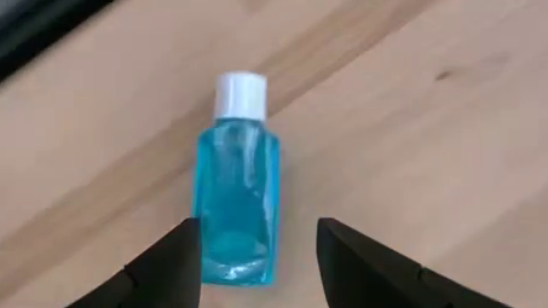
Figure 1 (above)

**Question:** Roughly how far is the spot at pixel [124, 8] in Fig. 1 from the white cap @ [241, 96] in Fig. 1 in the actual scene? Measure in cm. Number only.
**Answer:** 8.4

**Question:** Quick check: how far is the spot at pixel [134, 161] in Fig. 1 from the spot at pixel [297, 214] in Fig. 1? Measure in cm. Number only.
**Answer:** 8.3

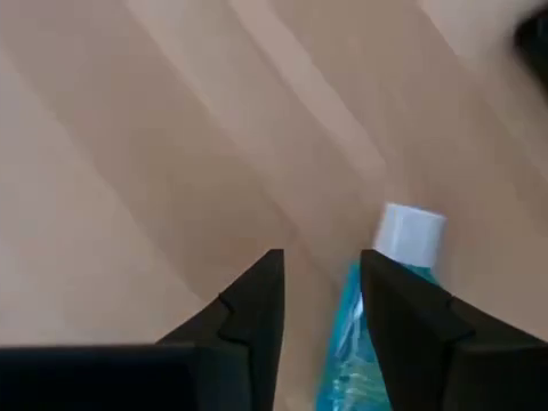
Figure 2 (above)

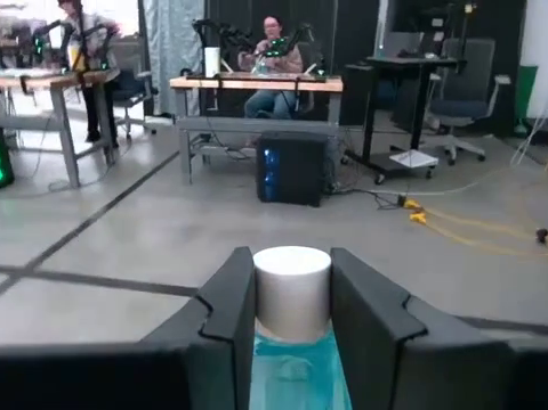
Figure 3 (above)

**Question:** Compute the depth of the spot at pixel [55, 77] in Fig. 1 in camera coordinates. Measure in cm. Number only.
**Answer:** 19.1

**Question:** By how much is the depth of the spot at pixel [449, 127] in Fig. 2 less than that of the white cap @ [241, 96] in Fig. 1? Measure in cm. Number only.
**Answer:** 2.3

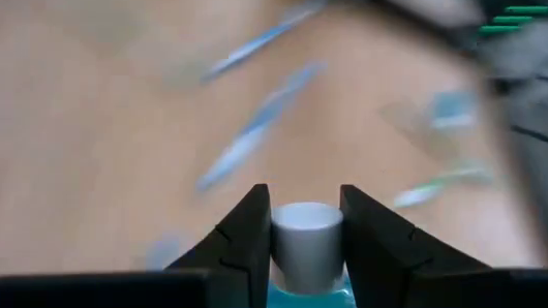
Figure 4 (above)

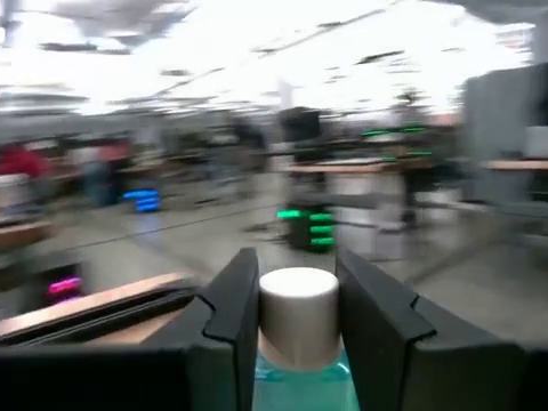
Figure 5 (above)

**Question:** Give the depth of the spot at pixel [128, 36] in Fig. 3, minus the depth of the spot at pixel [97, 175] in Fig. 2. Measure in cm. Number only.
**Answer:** 437.9

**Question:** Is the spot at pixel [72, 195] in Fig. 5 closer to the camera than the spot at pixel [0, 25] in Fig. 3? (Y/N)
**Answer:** N.

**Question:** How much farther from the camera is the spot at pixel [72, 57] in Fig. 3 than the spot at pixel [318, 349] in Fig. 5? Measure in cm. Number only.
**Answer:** 287.4

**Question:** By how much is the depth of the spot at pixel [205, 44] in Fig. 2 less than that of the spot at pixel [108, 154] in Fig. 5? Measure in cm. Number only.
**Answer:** 538.5

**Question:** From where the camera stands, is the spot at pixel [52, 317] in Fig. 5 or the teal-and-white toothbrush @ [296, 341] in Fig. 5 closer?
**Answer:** teal-and-white toothbrush @ [296, 341] in Fig. 5

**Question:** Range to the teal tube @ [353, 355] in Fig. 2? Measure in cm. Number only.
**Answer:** 14.5

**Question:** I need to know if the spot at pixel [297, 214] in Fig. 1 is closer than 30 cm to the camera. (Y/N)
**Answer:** Y.

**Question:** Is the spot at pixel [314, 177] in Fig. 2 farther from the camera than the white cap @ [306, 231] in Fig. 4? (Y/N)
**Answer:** Y.

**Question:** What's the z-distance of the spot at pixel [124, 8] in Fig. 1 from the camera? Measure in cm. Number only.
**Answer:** 19.5

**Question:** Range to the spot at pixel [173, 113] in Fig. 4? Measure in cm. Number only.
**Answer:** 29.7

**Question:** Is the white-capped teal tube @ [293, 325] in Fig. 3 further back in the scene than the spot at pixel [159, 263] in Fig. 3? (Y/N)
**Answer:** N.

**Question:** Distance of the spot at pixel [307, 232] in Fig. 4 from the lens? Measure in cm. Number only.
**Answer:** 8.7

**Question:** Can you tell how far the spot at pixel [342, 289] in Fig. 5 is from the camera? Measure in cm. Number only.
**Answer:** 9.3

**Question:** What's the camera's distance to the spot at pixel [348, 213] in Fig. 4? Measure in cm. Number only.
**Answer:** 9.1

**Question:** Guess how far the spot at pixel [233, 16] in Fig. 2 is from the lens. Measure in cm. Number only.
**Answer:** 14.6

